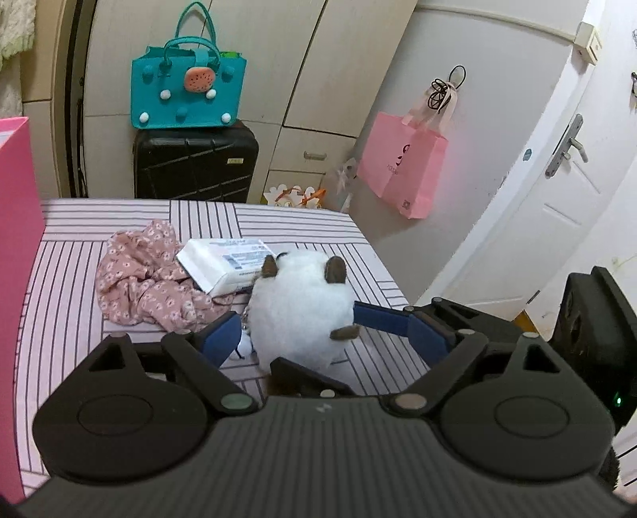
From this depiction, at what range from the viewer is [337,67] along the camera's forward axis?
0.926m

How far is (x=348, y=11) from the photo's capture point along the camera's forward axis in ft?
2.535

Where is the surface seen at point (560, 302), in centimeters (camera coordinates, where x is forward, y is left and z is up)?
(121.1, -130.1, -30.4)

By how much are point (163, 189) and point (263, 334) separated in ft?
2.344

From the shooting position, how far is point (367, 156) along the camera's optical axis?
1009 mm

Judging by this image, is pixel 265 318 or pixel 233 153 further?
pixel 233 153

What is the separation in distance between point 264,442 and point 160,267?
7.13 inches

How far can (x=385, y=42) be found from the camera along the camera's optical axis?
0.908 meters

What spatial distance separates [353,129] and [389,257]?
1.782ft

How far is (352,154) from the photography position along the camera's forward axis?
48.35 inches

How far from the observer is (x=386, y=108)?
3.464 ft

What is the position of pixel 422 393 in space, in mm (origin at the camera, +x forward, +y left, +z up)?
(63, -24, -35)

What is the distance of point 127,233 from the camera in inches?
6.97

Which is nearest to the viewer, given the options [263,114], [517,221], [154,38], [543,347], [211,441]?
[211,441]

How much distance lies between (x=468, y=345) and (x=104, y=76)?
39.55 inches

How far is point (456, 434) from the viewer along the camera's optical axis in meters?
0.046

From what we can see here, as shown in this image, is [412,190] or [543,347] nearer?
[543,347]

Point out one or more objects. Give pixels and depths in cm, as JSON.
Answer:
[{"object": "striped bed sheet", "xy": [68, 287], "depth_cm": 16.8}, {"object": "white door", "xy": [557, 199], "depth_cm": 77.7}, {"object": "teal felt bag", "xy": [187, 96], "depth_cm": 63.6}, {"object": "black suitcase", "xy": [195, 163], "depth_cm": 72.8}, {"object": "pink floral cloth", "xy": [147, 275], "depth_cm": 18.2}, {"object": "white tissue pack", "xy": [227, 263], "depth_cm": 19.6}]
